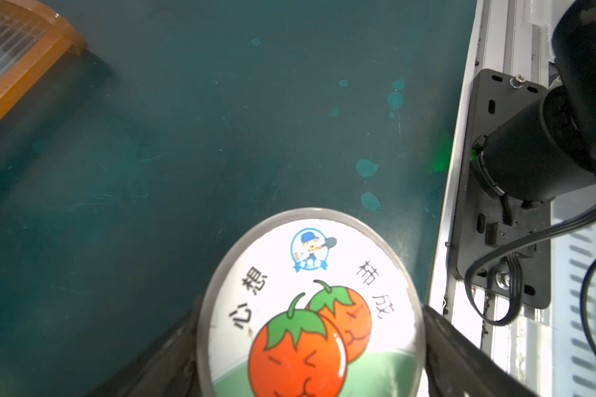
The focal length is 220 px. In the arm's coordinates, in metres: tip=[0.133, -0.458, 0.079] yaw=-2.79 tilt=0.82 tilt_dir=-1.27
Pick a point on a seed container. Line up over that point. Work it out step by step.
Seed container: at (310, 309)
Where the gripper would land: (314, 317)
Gap right in the image ~ -0.003 m
Gap up in the image ~ 0.004 m
Image right, in the arm's axes = (cos(yaw), sin(yaw)) = (cos(-2.79), sin(-2.79)) = (-0.939, -0.344)
Image up, in the arm's axes = (-sin(yaw), cos(yaw)) = (0.344, -0.939)
Move = gap right * image right + gap up * image up = -0.003 * (-0.939, -0.344) + 0.004 * (0.344, -0.939) = (0.004, -0.003) m
Target = tip + move = (0.133, -0.458) + (0.004, -0.003) = (0.137, -0.461) m
Distance to move = sqrt(0.004**2 + (-0.003)**2) = 0.005 m
Lined up before moving (within 0.02 m)? 0.005 < 0.02, so yes
